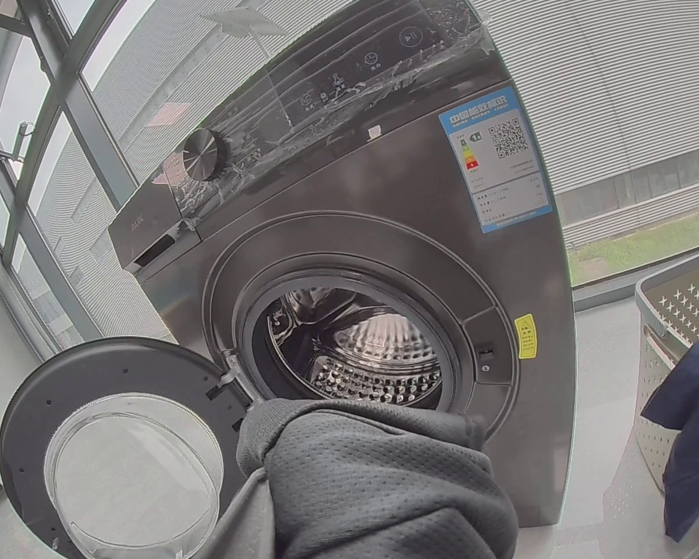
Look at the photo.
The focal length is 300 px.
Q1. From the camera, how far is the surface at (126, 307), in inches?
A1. 68.5 inches

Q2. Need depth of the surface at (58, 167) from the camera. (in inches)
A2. 51.7 inches

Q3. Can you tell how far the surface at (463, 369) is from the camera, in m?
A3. 0.349 metres

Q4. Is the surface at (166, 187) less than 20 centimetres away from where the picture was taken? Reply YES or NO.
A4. NO

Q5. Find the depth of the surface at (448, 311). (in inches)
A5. 12.9 inches

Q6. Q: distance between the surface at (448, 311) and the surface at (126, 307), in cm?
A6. 219.2 centimetres

